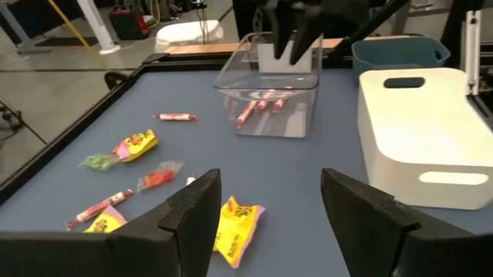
Query: Does a leftward nudge carry the pink-red candy roll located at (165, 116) toward the centre or away from the centre of the image?
1: toward the centre
2: away from the centre
Result: 2
Query: If the yellow packet located at (135, 145) swapped spots with whatever lies at the centre of the frame, would the yellow packet located at (135, 145) head left or right?
1: left
2: right
Result: 2
